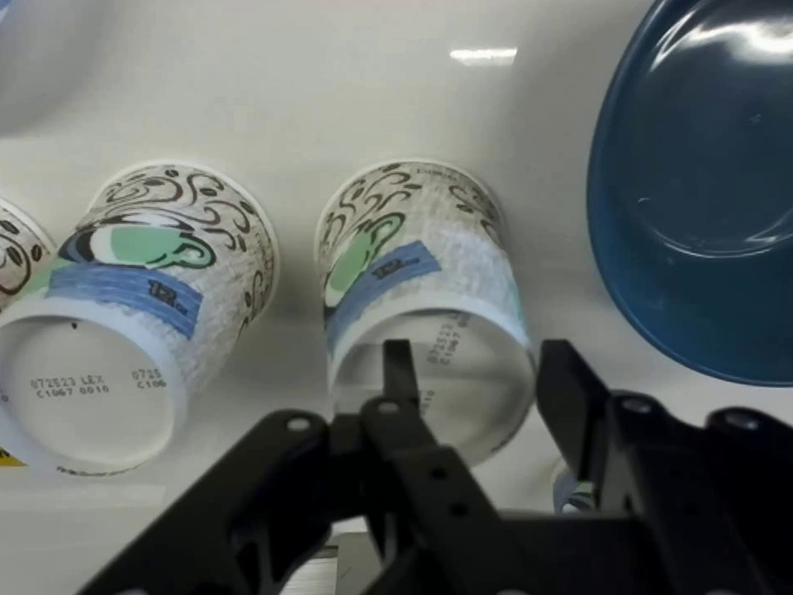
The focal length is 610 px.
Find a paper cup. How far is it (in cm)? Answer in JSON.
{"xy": [111, 341], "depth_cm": 16.9}
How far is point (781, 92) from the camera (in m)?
0.245
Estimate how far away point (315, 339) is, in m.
0.299
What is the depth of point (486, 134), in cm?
25.6
